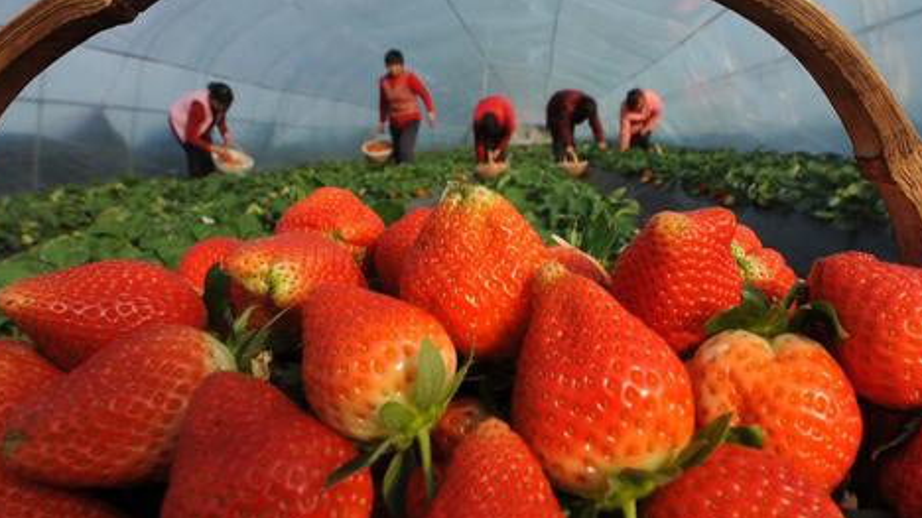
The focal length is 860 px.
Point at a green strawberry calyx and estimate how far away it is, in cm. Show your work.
Location: (408, 428)
Opposite edges: (383, 495), (442, 355)
Size in pixels = √((442 − 383)² + (495 − 355)²) = 152 px
True size ≈ 3.5 cm
Distance from the camera = focal length × true size / size in pixels = 860 × 3.5 / 152 = 19.8 cm
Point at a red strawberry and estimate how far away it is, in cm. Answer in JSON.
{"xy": [259, 501], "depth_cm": 17.6}
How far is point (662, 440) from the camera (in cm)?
19.1
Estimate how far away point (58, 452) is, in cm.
19.2
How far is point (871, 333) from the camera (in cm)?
21.7
